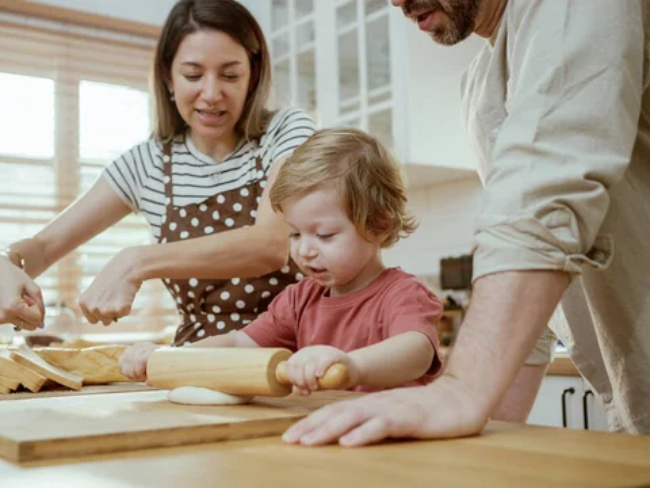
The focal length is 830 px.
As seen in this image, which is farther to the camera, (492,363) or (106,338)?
(106,338)

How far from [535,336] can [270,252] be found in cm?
69

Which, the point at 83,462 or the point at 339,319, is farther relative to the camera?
the point at 339,319

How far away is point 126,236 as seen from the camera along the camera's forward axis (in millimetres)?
3789

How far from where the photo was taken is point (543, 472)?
52 cm

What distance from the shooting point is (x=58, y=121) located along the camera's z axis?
3618 millimetres

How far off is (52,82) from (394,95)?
153 centimetres

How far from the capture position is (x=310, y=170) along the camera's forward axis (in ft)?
3.85

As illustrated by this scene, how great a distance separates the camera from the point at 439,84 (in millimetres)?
3234

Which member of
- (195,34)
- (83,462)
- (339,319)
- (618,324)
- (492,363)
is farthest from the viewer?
(195,34)

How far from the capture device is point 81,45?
3702 mm

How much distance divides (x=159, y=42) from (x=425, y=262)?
2.24m

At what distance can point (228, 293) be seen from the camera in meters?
1.47

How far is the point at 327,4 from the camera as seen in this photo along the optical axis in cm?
350

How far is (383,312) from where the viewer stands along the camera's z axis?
1.13 m

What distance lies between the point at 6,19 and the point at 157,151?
7.47 feet

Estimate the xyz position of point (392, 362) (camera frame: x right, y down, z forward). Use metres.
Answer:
(0.08, 0.13, 0.93)

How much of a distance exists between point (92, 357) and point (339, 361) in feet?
1.85

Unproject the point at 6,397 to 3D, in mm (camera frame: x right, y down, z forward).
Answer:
(-398, 192, 1024)

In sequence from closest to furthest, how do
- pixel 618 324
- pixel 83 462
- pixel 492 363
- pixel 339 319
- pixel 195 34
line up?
pixel 83 462 < pixel 492 363 < pixel 618 324 < pixel 339 319 < pixel 195 34

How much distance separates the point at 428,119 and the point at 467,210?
0.49 metres

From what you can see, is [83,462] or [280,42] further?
[280,42]

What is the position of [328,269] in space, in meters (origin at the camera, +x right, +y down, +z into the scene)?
(0.00, 0.04, 1.16)
